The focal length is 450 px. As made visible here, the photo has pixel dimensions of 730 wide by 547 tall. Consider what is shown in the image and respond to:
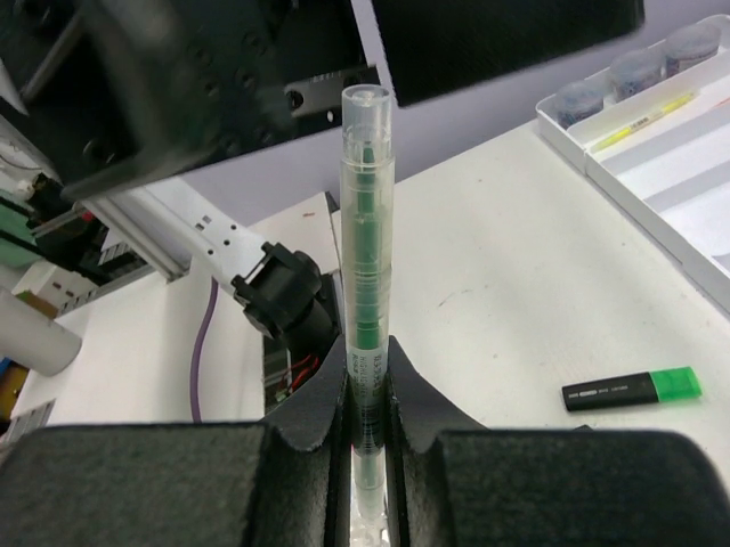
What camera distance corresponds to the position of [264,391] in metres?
0.55

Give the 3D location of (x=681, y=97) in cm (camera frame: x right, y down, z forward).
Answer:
(39.7, -23.7, 57.3)

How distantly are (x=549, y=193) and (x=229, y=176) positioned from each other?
18.81 inches

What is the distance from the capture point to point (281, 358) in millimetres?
571

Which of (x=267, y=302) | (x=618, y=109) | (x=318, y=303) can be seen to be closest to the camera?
(x=267, y=302)

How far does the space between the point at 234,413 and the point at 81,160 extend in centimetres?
48.5

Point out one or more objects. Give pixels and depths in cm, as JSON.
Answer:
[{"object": "green-capped highlighter", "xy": [633, 391], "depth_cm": 37.7}]

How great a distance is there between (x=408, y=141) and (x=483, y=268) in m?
0.28

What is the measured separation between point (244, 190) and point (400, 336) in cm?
38.4

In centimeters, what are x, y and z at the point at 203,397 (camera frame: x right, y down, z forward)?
(-22.4, 15.3, 58.6)

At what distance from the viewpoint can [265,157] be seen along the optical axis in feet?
2.30

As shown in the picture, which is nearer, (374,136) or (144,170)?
(374,136)

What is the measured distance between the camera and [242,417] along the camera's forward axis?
1.771 ft

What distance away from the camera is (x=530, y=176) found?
60.7cm

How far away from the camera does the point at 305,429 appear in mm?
75

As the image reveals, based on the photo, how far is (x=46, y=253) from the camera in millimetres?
1609

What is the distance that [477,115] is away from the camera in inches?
27.91

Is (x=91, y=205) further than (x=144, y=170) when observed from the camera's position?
Yes
